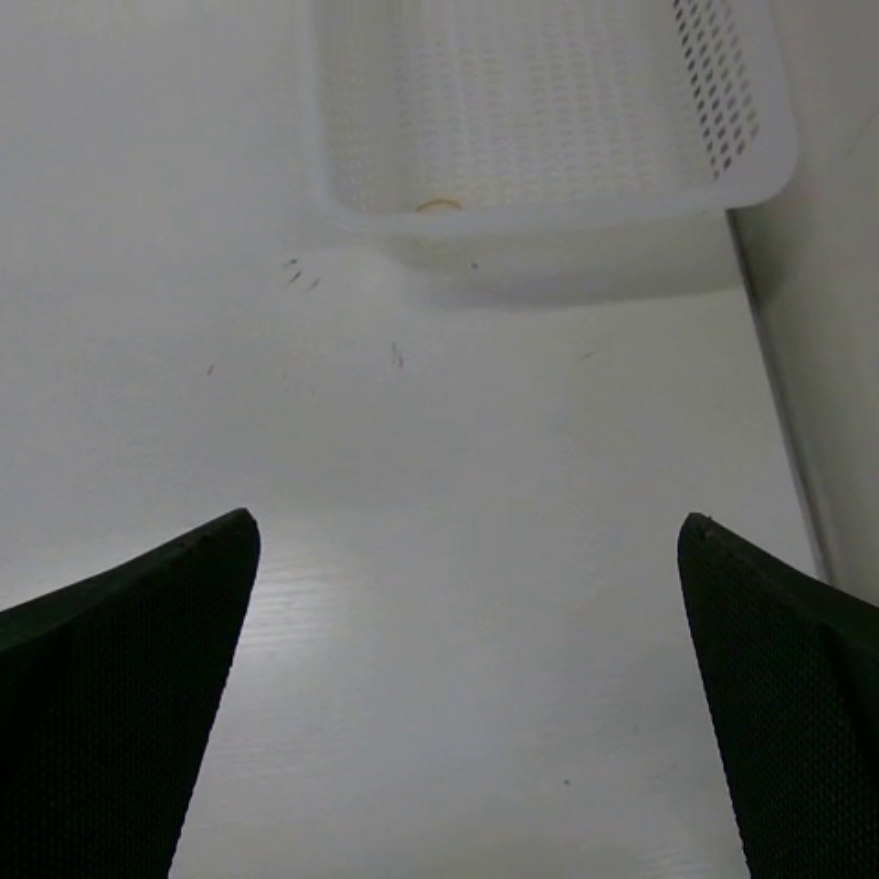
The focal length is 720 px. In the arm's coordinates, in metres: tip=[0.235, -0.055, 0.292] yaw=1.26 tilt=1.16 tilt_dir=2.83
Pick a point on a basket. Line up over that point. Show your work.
Basket: pixel (467, 118)
Where the gripper would land: (483, 607)
Error right in the picture ~ -0.015 m
Error up in the picture ~ 0.327 m
Picture right, in the arm's axes = (cos(yaw), sin(yaw)) = (cos(1.26), sin(1.26)) = (0.306, 0.952)
Picture up, in the arm's axes = (-sin(yaw), cos(yaw)) = (-0.952, 0.306)
Move = error right * picture right + error up * picture up = -0.015 * (0.306, 0.952) + 0.327 * (-0.952, 0.306) = (-0.316, 0.086) m
New position = tip + move = (0.235, -0.055) + (-0.316, 0.086) = (-0.081, 0.031) m
Distance to move = sqrt((-0.316)**2 + 0.086**2) = 0.327 m
Lined up before moving (within 0.02 m)? 0.327 >= 0.02, so no
